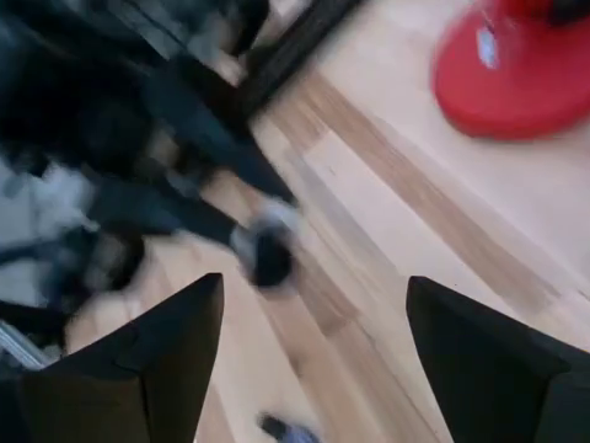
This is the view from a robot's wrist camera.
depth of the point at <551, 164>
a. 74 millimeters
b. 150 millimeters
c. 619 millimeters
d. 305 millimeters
d
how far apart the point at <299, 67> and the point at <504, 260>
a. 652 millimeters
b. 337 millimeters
b
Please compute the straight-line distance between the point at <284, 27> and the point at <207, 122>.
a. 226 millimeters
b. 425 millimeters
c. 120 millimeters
b
